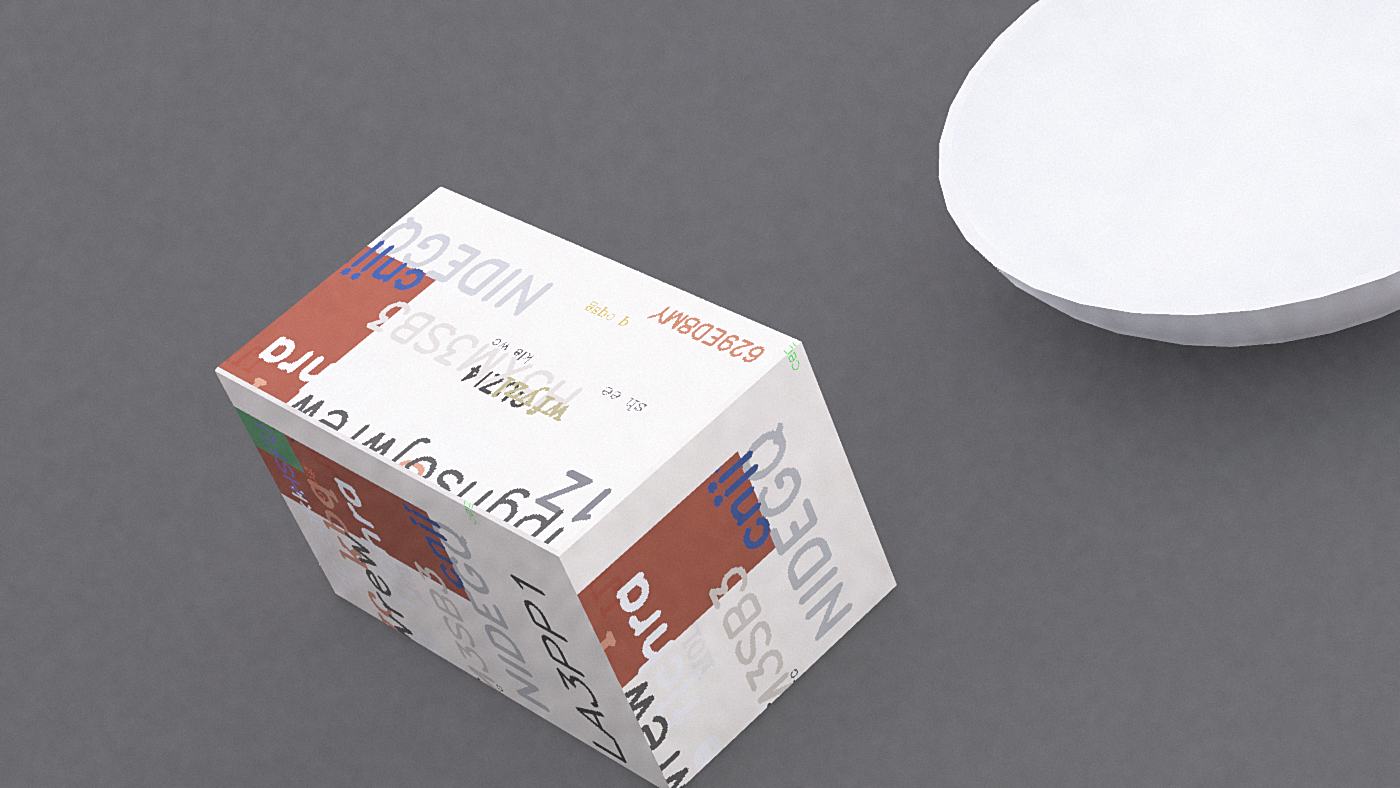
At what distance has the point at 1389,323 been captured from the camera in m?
0.724

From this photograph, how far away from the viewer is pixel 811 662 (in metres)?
0.699

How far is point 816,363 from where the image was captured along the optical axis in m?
0.778

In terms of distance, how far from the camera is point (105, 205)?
937 mm

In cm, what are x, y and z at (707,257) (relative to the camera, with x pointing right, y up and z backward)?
(0.2, 3.5, -82.4)

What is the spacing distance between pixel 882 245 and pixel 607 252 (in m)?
0.077

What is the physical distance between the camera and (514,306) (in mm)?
706

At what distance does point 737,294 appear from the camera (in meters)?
0.808

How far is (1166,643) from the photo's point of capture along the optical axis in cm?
67.2

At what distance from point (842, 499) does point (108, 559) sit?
0.703 ft

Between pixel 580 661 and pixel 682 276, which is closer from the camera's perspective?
pixel 580 661

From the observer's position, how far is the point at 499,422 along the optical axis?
67.7cm

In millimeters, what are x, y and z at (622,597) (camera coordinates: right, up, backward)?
(-16, -41, -655)

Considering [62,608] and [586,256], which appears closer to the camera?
[586,256]

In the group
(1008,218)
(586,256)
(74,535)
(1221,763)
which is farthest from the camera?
(74,535)

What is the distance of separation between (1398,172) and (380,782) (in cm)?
27.2

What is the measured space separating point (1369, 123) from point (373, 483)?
0.255 meters

